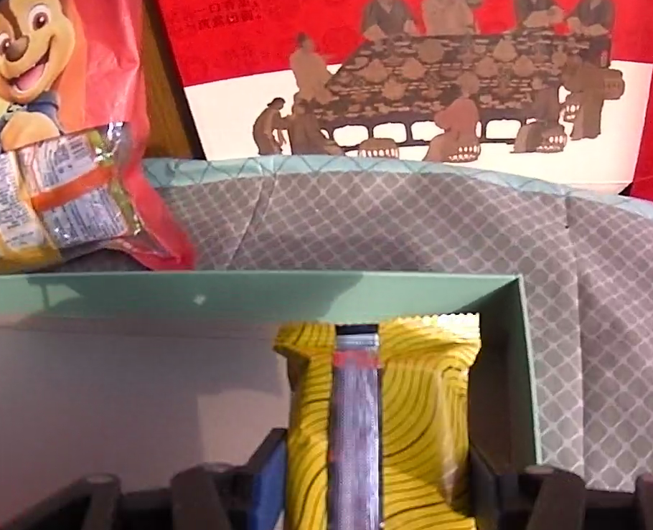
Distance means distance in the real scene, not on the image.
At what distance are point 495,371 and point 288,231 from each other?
0.182m

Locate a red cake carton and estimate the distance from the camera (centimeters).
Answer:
(464, 21), 32.6 centimeters

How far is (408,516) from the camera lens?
11.3 centimetres

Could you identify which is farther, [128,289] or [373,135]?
[373,135]

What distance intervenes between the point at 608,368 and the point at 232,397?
0.208 metres

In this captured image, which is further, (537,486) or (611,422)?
(611,422)

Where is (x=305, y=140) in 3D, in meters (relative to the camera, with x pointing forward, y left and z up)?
(0.403, 0.017, 0.096)

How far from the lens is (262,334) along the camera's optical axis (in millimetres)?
303

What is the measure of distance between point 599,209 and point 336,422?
30.4cm

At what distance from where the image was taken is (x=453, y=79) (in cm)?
35.6

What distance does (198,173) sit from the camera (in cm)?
42.7

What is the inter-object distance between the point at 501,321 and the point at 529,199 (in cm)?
13.9

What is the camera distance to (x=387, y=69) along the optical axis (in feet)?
1.173

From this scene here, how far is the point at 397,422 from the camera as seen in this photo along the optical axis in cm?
12.6

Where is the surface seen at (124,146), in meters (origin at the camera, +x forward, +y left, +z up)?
(0.343, 0.139, 0.083)

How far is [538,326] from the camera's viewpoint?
28.8 cm

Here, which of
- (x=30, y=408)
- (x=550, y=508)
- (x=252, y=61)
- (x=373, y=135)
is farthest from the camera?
(x=373, y=135)

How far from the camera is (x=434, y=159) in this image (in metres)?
0.403
